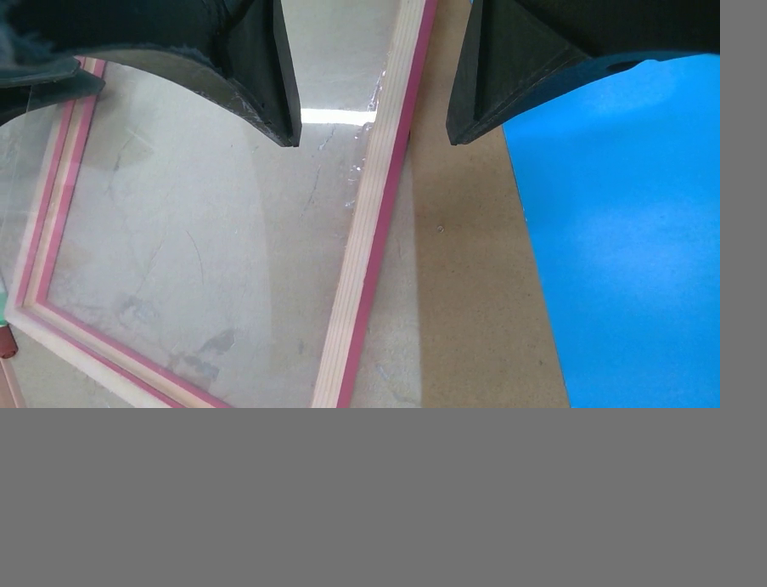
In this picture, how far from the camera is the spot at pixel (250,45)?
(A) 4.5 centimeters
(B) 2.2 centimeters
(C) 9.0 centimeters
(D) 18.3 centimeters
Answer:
(C)
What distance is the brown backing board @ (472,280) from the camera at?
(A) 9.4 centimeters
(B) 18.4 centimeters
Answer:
(B)
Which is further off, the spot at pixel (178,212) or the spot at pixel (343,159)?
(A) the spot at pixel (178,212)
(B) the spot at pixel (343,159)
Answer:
(A)
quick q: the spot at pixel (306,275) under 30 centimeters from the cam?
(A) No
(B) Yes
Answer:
(B)
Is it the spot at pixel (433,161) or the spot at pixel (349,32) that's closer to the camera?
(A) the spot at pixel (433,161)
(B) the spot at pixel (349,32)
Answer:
(A)
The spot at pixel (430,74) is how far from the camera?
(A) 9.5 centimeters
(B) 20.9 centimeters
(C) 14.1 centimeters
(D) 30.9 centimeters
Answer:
(B)
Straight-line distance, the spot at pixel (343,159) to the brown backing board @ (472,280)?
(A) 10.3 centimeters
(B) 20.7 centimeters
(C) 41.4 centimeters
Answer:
(A)
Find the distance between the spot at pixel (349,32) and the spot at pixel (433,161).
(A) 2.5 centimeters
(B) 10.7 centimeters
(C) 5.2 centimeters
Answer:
(B)
